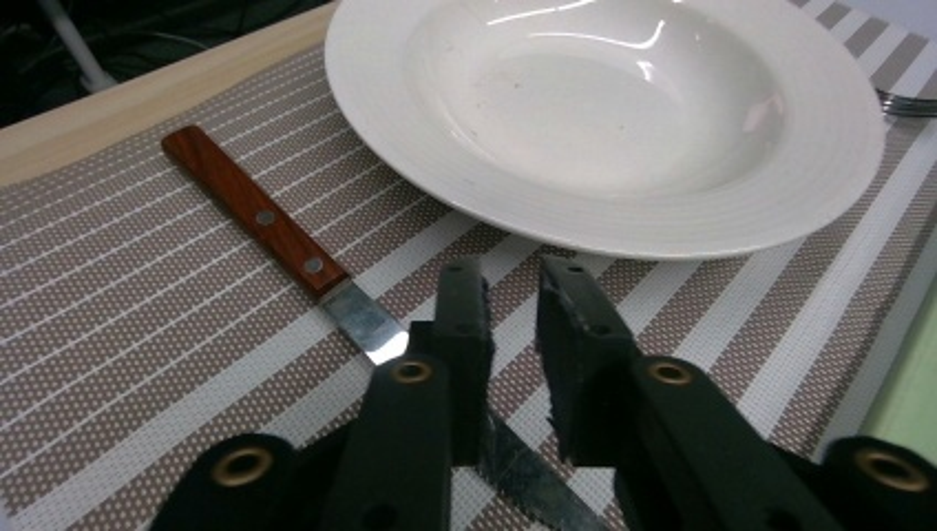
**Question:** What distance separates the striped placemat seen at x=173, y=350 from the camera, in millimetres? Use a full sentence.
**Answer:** From where the picture was taken, the striped placemat seen at x=173, y=350 is about 143 millimetres away.

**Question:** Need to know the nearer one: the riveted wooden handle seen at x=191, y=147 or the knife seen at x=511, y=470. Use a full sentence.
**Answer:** Comparing the riveted wooden handle seen at x=191, y=147 and the knife seen at x=511, y=470, the smaller distance from the camera belongs to the knife.

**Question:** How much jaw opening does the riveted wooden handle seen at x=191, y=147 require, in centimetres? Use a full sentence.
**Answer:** The span of the riveted wooden handle seen at x=191, y=147 from edge to edge is 1.3 centimetres.

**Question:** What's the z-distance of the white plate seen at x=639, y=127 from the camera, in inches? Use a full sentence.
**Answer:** Along the camera's viewing axis, the white plate seen at x=639, y=127 is 8.1 inches out.

